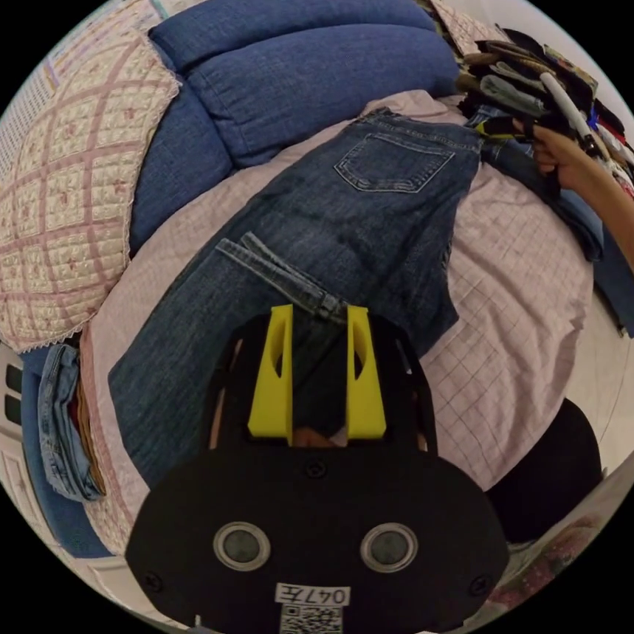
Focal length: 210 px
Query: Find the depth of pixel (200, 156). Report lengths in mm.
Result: 368 mm
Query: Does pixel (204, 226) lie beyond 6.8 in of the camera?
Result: Yes
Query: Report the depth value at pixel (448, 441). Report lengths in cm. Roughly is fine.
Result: 16 cm
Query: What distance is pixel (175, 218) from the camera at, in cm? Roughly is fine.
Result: 41 cm
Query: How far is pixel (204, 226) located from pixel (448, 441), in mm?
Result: 539 mm
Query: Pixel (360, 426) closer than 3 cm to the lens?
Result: No
